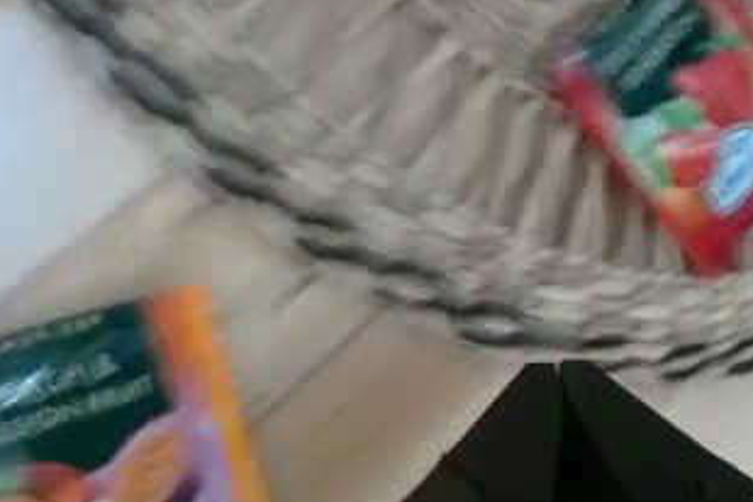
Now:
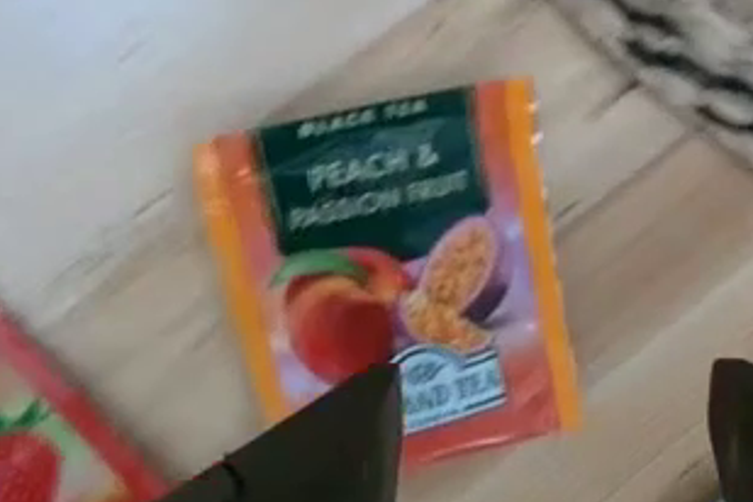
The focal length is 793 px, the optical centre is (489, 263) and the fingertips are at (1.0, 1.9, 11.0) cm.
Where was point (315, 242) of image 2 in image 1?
out of view
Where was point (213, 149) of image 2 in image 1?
out of view
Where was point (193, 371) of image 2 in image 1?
out of view
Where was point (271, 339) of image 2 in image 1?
out of view
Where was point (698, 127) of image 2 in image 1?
[383, 308]
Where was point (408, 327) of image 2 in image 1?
out of view
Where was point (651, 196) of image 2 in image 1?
[344, 376]
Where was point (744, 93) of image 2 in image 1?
[417, 276]
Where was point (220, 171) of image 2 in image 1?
out of view
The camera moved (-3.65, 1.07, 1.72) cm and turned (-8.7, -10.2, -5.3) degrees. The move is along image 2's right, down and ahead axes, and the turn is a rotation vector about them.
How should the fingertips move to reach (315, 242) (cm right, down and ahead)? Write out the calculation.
Match in image 1: out of view, so can't triangulate
Estimated depth ≈ 15.1 cm
Right of the camera = (x - centre x) × depth / focal length = (315 - 489) × 15.1 / 793 = -3.3 cm
Down from the camera = (y - centre y) × depth / focal length = (242 - 263) × 15.1 / 793 = -0.4 cm
From the fingertips = (right, down, depth) - fingertips = (-3.3, -0.4, 15.1) - (1.0, 1.9, 11.0) = (-4.3, -2.3, 4.1) cm
Would closing now pinch that exact spot? no
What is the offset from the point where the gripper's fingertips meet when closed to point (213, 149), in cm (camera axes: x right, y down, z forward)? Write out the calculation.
Match in image 1: out of view, so can't triangulate
Estimated depth ≈ 14.4 cm
Right of the camera = (x - centre x) × depth / focal length = (213 - 489) × 14.4 / 793 = -5.0 cm
Down from the camera = (y - centre y) × depth / focal length = (149 - 263) × 14.4 / 793 = -2.1 cm
From the fingertips = (right, down, depth) - fingertips = (-5.0, -2.1, 14.4) - (1.0, 1.9, 11.0) = (-6.0, -4.0, 3.4) cm
Would closing now pinch that exact spot? no
